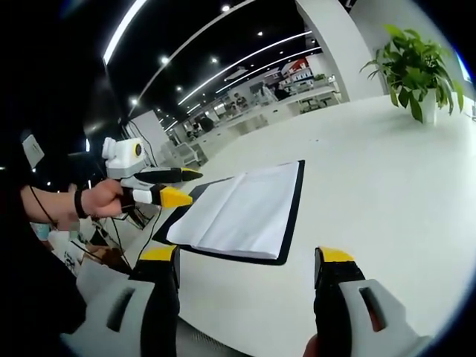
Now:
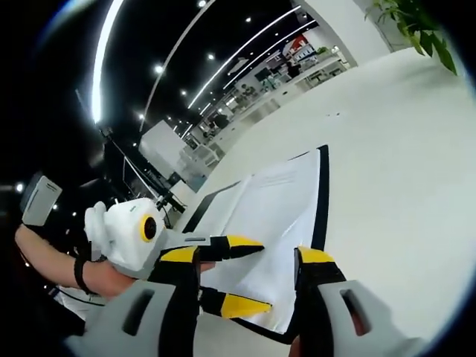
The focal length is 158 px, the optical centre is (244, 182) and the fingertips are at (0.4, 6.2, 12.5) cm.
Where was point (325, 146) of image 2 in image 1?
[303, 160]
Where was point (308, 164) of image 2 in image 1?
[289, 172]
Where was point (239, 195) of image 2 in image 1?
[233, 187]
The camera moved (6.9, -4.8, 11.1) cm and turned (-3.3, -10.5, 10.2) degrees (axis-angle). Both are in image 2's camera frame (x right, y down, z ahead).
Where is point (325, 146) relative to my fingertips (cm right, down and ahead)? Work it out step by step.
Same point in image 1: (303, 160)
Lens distortion: too large to triangulate
Depth: about 27.5 cm
Right of the camera: about 16.0 cm
Down from the camera: about -7.1 cm
Offset = (right, down, depth) - fingertips = (16.0, -7.1, 27.5) - (0.4, 6.2, 12.5) = (15.6, -13.3, 15.0) cm
Is that point where the fingertips would close? no
